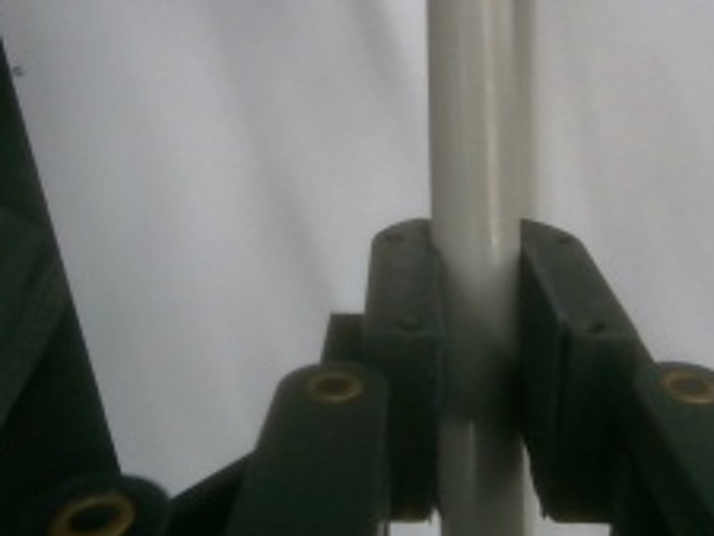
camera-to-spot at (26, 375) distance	23.8 cm
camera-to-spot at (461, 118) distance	9.8 cm
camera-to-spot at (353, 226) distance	18.6 cm
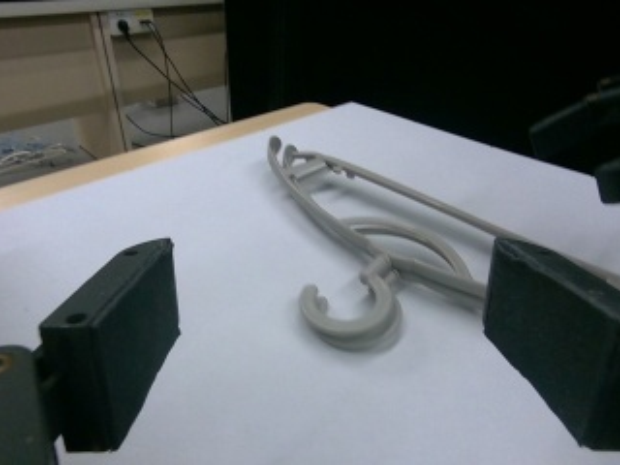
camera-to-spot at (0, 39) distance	120.9 cm
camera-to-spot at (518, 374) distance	27.2 cm
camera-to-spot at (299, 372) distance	26.4 cm
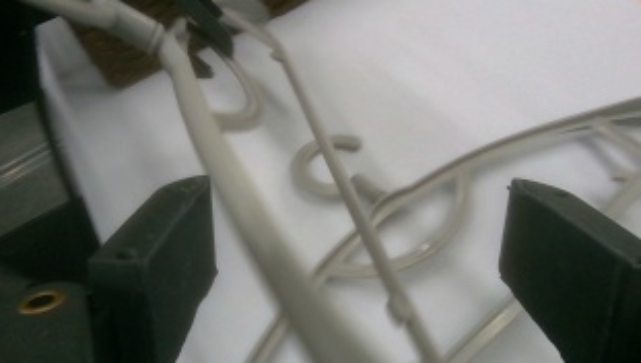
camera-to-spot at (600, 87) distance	34.7 cm
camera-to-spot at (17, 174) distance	140.4 cm
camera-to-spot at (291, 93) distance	39.6 cm
